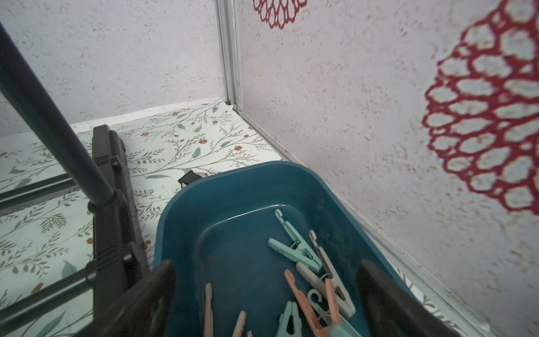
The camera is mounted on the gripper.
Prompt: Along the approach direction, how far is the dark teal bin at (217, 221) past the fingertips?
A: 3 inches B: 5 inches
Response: B

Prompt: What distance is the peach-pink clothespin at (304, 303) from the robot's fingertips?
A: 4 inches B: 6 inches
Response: A

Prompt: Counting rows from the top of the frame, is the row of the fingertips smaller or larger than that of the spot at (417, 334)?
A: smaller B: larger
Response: A

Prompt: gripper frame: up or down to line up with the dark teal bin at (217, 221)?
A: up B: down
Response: B

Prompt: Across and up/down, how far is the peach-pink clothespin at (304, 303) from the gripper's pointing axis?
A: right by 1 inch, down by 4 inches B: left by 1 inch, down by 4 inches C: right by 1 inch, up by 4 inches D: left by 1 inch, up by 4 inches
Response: A

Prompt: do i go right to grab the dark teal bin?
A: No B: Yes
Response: A

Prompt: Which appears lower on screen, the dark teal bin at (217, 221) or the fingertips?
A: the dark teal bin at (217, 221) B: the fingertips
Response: B

